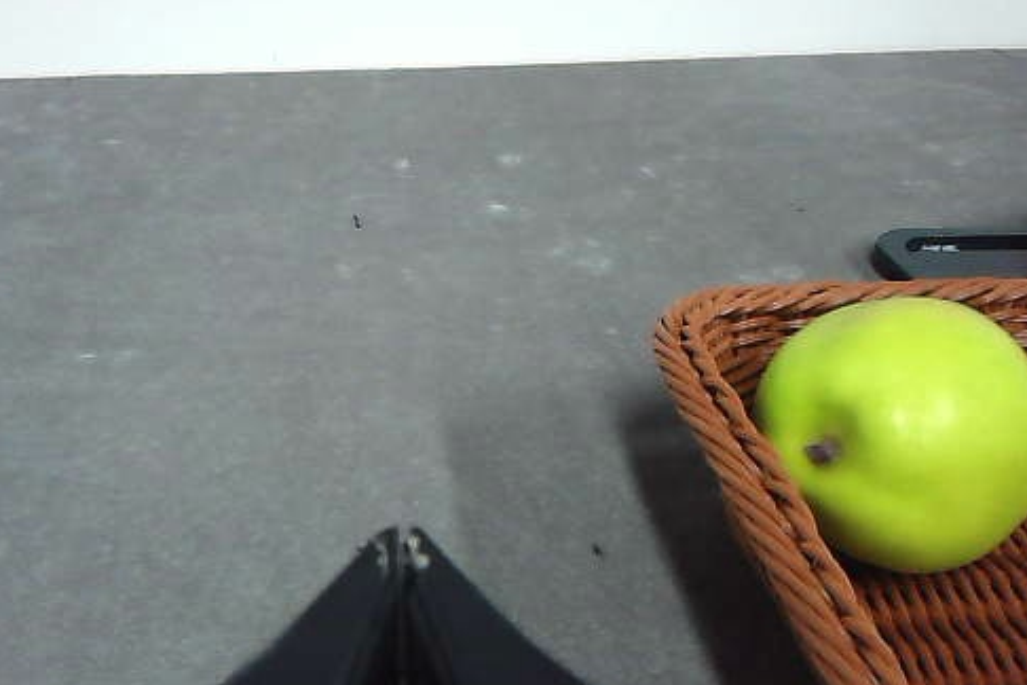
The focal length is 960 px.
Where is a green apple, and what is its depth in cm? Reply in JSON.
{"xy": [905, 430], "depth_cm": 23.0}
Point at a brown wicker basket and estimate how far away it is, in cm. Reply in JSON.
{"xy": [806, 557], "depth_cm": 20.5}
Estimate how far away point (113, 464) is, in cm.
33.7
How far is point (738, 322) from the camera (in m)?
0.301
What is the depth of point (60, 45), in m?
0.716
